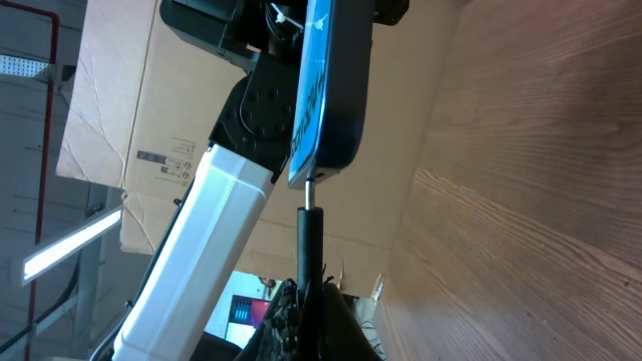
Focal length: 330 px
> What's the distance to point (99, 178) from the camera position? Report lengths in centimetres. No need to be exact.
It's 73 cm away.
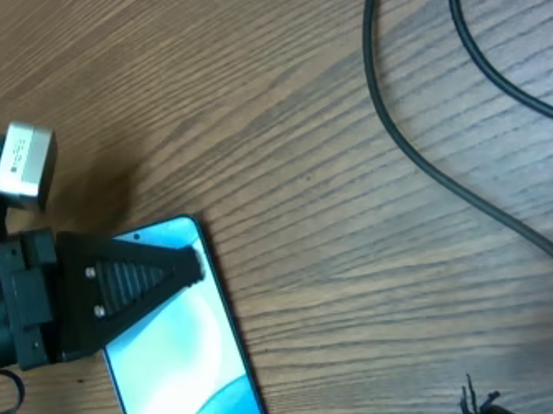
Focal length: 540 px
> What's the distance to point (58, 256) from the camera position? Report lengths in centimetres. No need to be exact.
It's 27 cm away.
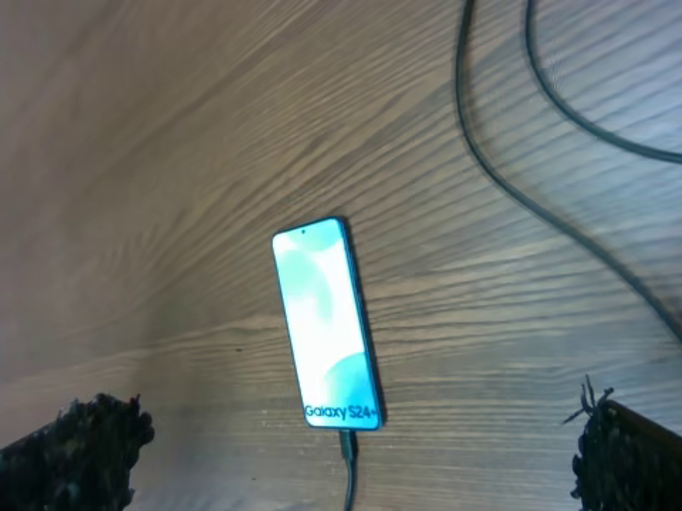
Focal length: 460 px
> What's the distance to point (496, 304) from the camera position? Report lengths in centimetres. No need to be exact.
It's 28 cm away.
